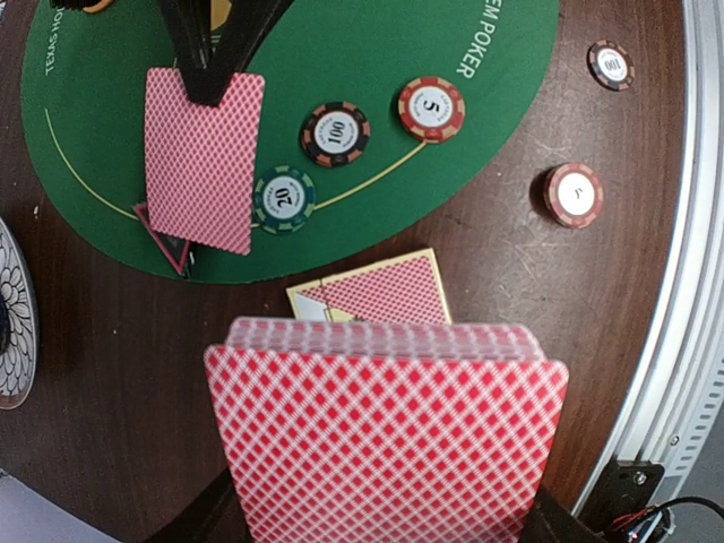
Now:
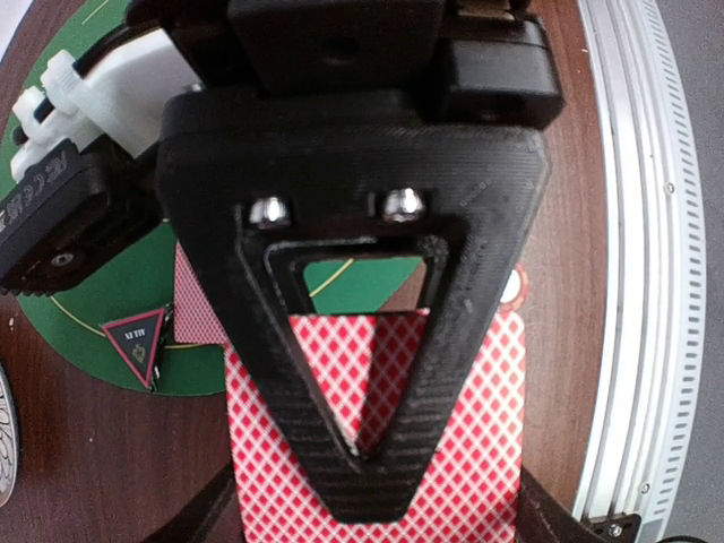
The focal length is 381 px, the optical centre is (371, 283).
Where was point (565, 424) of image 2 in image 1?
[613, 357]
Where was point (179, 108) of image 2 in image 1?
moved
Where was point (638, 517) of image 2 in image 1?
[662, 469]
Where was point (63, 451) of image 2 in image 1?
[85, 345]
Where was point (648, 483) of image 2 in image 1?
[678, 436]
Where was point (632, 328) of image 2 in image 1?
[692, 271]
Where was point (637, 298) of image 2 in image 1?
[701, 241]
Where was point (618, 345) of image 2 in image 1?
[676, 285]
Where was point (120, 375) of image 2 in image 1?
[150, 260]
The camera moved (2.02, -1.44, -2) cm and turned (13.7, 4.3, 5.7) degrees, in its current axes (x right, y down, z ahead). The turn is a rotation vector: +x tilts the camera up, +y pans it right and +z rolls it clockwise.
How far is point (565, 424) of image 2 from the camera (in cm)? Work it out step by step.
Same point in image 1: (613, 357)
Lens distortion: too large to triangulate
Depth by eye ≈ 25.8 cm
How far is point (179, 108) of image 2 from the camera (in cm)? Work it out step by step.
Same point in image 1: it moved, so can't triangulate
Depth by eye ≈ 5.2 cm
